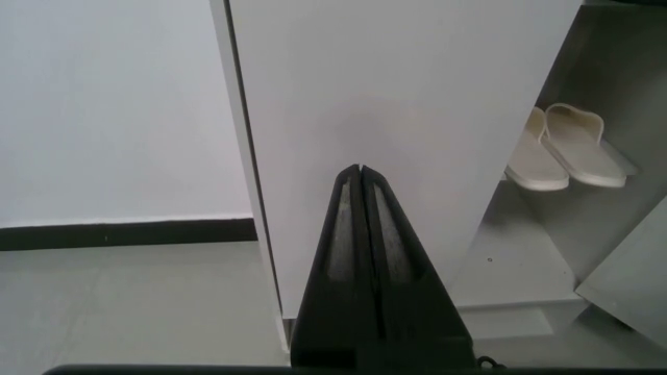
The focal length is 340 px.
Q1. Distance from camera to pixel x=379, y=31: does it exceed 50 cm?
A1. Nope

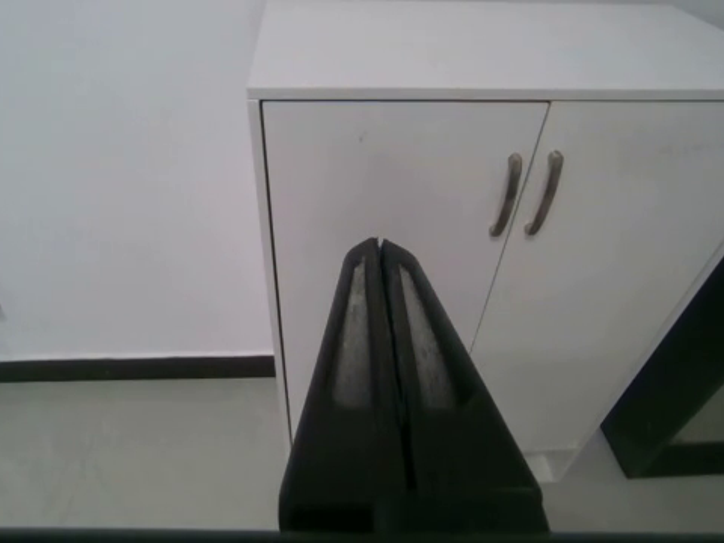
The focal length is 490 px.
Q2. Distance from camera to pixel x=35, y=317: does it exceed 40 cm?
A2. Yep

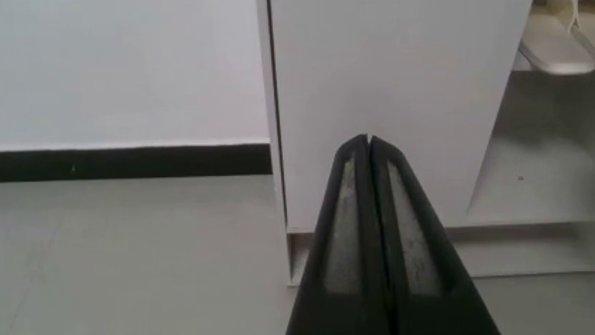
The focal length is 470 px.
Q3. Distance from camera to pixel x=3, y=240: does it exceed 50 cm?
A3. Yep

